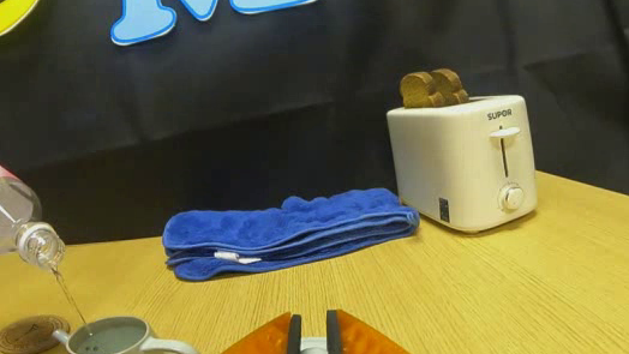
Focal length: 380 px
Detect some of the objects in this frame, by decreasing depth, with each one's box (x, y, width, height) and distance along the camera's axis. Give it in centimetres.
- blue towel: [162, 188, 257, 93], 46.8 cm
- white toaster: [387, 95, 150, 137], 39.5 cm

